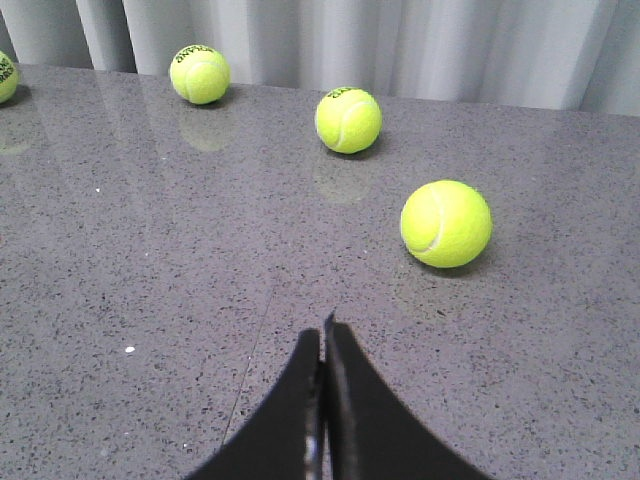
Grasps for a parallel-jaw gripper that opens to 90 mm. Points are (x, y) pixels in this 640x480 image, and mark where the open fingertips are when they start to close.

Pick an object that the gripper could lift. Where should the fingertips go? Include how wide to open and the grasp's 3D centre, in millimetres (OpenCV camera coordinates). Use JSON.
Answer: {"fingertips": [[393, 224], [494, 219]], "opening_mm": 81, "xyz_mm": [99, -5, 383]}

